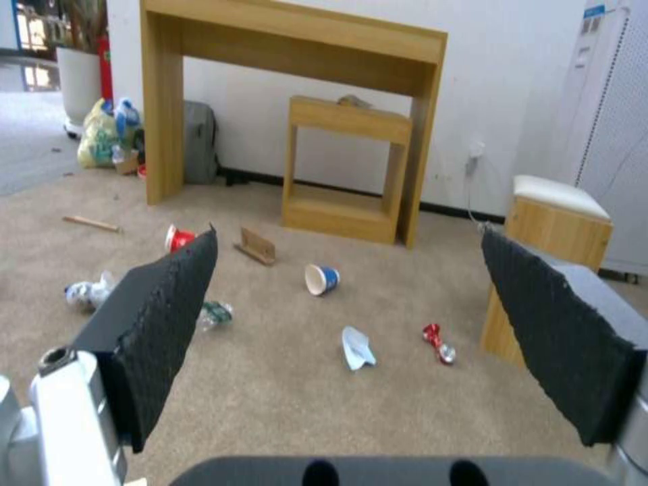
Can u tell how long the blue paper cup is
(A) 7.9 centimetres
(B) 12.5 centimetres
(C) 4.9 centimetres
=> (B) 12.5 centimetres
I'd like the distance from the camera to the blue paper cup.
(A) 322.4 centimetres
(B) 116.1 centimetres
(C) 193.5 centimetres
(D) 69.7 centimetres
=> (B) 116.1 centimetres
